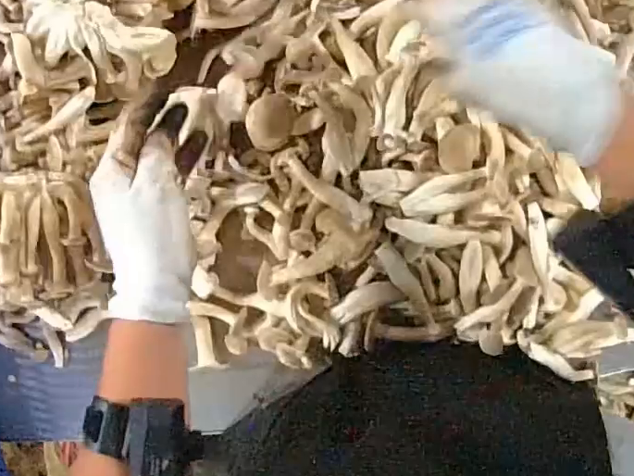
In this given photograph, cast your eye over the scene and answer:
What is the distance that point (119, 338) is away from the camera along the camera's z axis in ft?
1.16

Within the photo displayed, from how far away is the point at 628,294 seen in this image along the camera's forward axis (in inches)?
12.04

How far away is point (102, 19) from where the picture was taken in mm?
413

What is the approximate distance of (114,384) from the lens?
348 millimetres

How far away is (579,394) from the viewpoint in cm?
51.3

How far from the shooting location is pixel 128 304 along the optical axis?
0.35 m

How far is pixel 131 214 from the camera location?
0.35m

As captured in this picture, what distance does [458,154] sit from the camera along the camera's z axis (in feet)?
1.47
